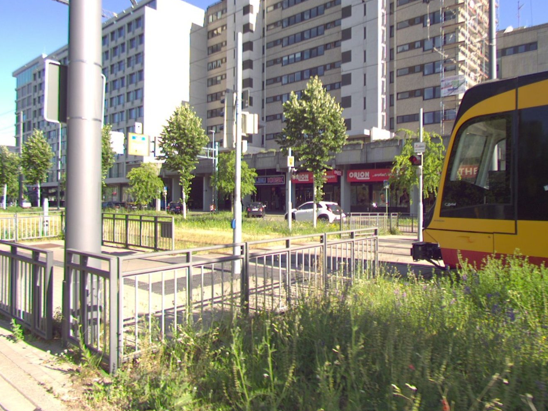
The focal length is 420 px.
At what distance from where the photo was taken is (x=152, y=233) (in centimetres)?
1901

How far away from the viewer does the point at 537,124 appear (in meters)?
5.80

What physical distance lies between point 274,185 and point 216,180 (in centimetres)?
762

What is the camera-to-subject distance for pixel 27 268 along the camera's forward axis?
9.22 m

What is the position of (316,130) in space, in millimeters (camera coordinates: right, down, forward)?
(1898, -3272, 18461)

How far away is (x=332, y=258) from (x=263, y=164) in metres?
35.9

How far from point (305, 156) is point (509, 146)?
521 inches

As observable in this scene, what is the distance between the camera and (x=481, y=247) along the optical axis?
6.32m

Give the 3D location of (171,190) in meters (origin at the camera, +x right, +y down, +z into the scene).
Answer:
(-16.73, -2.49, 68.64)

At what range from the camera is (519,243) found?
5.94 m

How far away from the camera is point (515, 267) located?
5.95 meters

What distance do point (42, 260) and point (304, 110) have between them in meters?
12.2

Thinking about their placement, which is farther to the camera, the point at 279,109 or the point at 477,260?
the point at 279,109

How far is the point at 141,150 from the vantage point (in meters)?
38.2

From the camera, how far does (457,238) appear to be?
6557 mm

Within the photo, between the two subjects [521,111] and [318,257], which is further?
[318,257]

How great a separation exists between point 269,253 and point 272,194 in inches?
1683

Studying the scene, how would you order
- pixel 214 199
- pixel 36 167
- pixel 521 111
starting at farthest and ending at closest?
pixel 214 199, pixel 36 167, pixel 521 111

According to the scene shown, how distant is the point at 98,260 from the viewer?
10300mm

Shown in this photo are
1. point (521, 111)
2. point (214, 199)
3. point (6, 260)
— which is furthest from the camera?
point (214, 199)

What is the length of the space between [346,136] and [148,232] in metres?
10.2

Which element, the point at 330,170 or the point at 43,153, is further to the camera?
the point at 43,153

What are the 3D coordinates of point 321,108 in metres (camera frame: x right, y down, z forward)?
(2.14, -4.20, 18.45)
